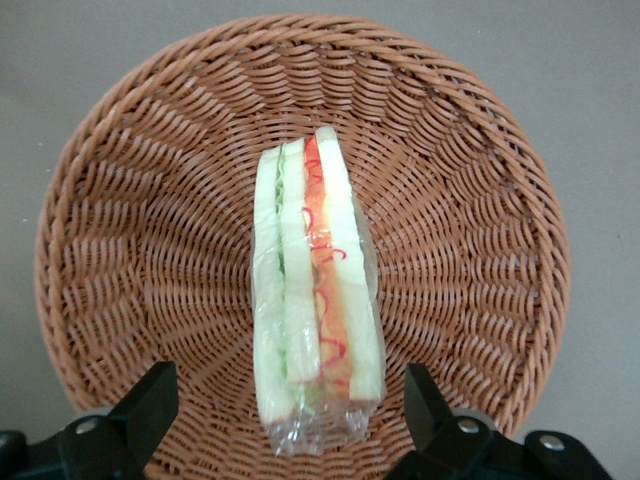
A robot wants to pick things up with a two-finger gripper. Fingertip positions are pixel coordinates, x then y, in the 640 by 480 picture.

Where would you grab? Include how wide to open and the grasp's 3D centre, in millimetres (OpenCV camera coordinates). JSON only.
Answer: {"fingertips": [[227, 293], [408, 325]], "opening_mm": 78, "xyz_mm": [-2, 27, 164]}

